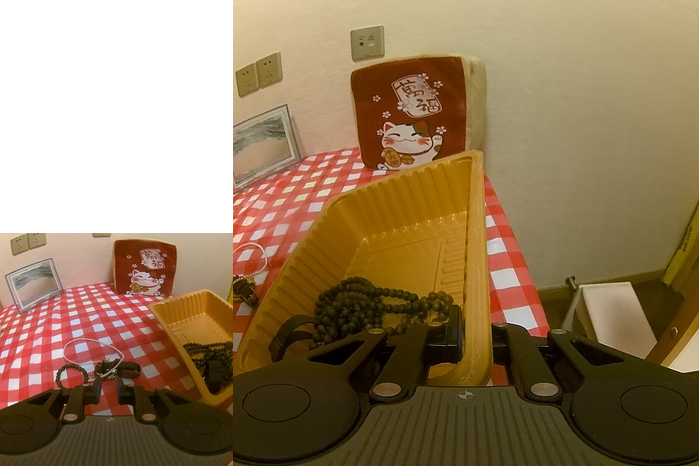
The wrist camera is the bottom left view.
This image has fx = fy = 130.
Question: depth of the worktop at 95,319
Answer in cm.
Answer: It's roughly 36.2 cm from the lens.

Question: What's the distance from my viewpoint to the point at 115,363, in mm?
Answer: Estimated at 222 mm.

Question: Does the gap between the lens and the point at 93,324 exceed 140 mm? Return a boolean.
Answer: true

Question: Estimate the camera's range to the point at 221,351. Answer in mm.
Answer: About 212 mm.

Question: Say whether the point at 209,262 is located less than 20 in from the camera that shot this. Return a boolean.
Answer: false

